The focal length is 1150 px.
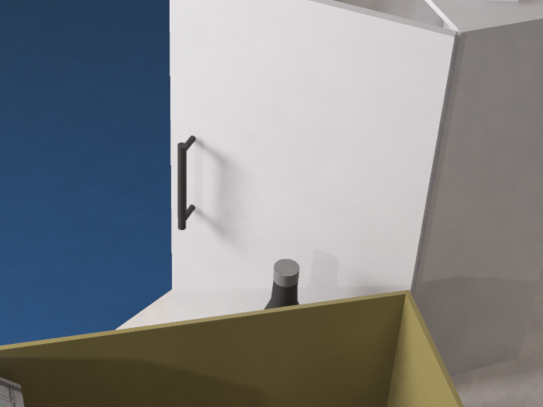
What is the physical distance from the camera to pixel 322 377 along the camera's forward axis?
1.38 metres

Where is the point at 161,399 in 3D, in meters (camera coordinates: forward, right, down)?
(1.336, -0.128, 0.227)

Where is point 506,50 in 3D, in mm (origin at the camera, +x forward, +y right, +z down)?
(1187, 243, -159)

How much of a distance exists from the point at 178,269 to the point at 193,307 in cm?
6.4

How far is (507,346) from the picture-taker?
1.52 meters

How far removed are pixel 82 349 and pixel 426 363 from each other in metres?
0.38

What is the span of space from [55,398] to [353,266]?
37.9cm

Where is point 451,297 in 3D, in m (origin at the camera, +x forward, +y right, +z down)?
(1.414, 0.222, 0.116)

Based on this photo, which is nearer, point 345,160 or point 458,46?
point 458,46

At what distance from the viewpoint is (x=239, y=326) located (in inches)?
50.74

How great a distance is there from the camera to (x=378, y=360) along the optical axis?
138.4 centimetres

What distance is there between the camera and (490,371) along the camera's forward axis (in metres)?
1.53

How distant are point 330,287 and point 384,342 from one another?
0.10m

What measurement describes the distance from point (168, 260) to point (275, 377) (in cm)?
126.7

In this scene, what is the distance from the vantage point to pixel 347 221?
133.9 centimetres

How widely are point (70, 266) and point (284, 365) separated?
1.31 meters

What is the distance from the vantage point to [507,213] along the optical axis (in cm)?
135.3

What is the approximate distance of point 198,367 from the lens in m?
1.31

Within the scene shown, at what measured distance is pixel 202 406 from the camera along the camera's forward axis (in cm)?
136.1

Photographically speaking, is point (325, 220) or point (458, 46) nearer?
point (458, 46)
